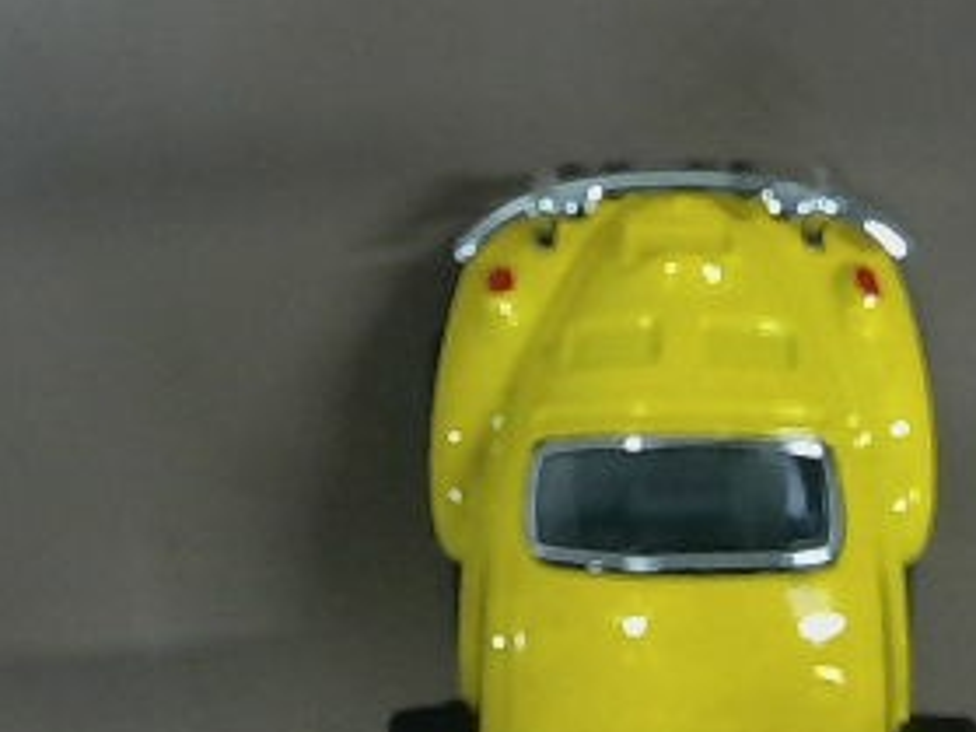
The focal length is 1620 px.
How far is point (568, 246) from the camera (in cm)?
14.9
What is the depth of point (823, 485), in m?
0.140
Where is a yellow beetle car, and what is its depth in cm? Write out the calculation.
Pixel: (680, 432)
Edges: (460, 616), (907, 616)
Size in pixels = 907 − 460 = 447 px
Real size ≈ 4.0 cm
Depth = focal length × real size / size in pixels = 1620 × 4.0 / 447 = 14.5 cm
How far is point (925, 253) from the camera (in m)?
0.160
